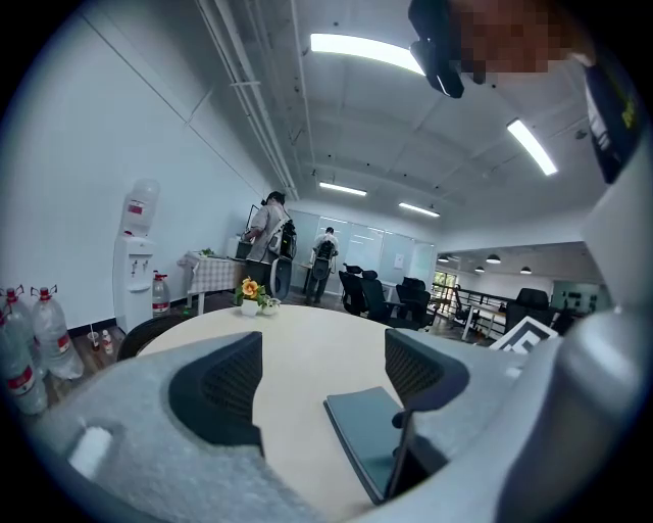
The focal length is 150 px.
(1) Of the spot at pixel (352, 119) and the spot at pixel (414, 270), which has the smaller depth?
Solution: The spot at pixel (352, 119) is closer to the camera.
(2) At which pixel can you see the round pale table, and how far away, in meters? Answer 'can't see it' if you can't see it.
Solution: (305, 332), 0.53 m
